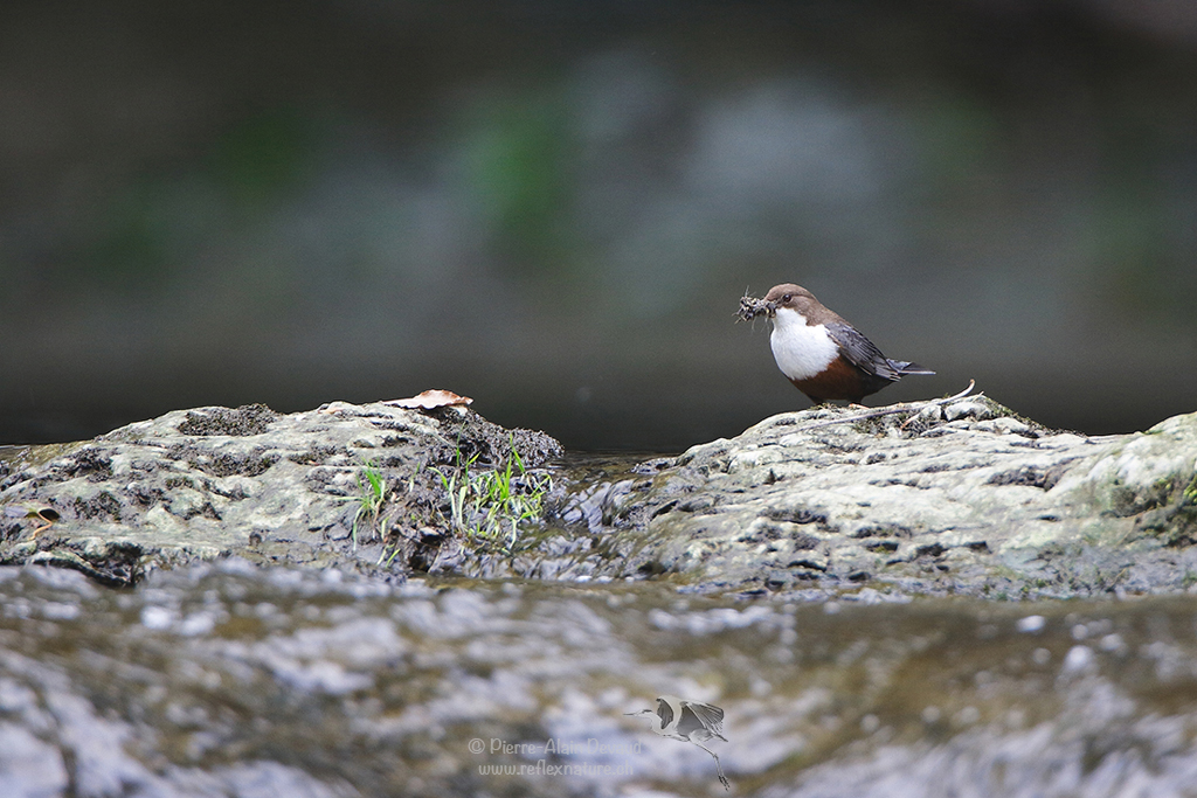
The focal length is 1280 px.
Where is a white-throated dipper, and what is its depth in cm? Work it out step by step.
Pixel: (823, 347)
Endpoints: (746, 297), (885, 386)
Span in the image = sqrt((885 - 746)^2 + (386 - 297)^2) = 165 px
Real span: about 15.5 cm
Depth = focal length * real span / span in the image = 1280 * 15.5 / 165 = 120.2 cm
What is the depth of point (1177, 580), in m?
0.74
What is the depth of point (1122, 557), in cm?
75.8
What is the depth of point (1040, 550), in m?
0.77
